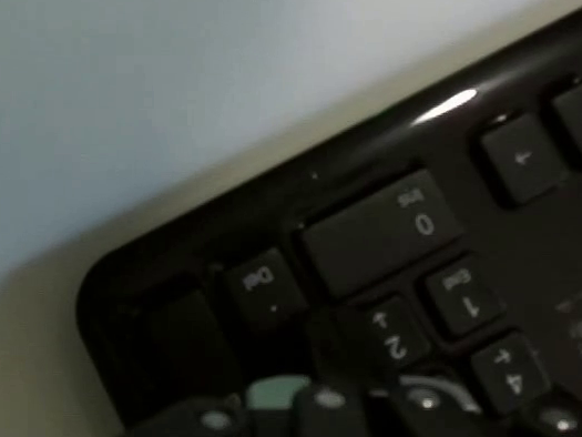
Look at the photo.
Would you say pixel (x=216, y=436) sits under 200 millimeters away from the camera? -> Yes.
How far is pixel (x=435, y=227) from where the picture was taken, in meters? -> It's about 0.18 meters away.
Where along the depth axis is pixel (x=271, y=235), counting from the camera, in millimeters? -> I'd estimate 179 millimeters.
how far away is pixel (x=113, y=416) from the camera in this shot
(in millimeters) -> 182 millimeters.
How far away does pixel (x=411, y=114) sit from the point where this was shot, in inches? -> Around 8 inches.
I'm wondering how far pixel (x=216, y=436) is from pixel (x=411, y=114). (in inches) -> approx 4 inches
